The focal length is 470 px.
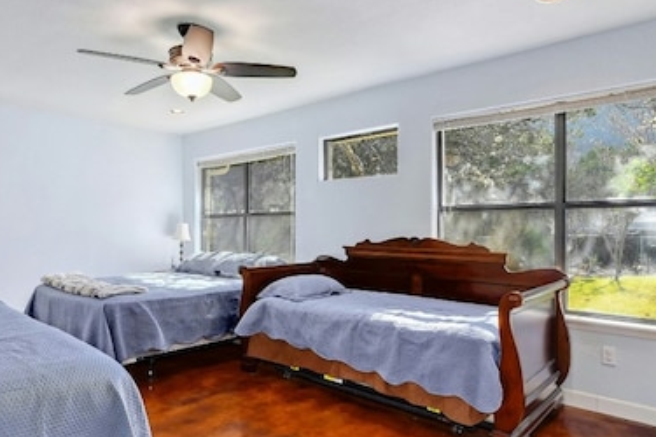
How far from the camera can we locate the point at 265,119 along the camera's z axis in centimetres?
510

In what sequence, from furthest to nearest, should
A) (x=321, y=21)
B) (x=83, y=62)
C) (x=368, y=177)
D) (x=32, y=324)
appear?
(x=368, y=177)
(x=83, y=62)
(x=321, y=21)
(x=32, y=324)

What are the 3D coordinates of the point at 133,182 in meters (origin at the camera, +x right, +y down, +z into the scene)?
(-2.37, -0.43, 5.49)

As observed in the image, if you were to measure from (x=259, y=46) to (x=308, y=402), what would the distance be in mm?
2411

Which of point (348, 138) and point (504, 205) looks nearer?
point (504, 205)

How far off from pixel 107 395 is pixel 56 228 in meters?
3.83

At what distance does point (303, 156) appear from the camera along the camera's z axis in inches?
186

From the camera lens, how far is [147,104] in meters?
4.49

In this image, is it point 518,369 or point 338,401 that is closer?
point 518,369

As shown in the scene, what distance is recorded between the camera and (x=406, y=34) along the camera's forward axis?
3.08 metres

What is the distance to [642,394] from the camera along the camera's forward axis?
9.59 ft

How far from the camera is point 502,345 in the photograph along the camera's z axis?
2.36m

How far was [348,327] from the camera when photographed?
2921 mm

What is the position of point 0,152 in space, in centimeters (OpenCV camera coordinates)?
(-323, -64, 436)

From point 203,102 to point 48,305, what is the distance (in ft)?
7.61

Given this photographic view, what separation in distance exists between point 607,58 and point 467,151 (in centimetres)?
104

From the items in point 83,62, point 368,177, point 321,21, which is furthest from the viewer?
point 368,177

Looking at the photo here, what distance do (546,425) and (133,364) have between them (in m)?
3.05

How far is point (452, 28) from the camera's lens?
301cm

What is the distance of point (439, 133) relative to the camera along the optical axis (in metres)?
3.87

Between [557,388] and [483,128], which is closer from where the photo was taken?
[557,388]

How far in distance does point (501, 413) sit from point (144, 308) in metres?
2.44

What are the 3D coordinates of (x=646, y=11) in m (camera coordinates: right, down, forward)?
(1.77, -1.16, 2.85)
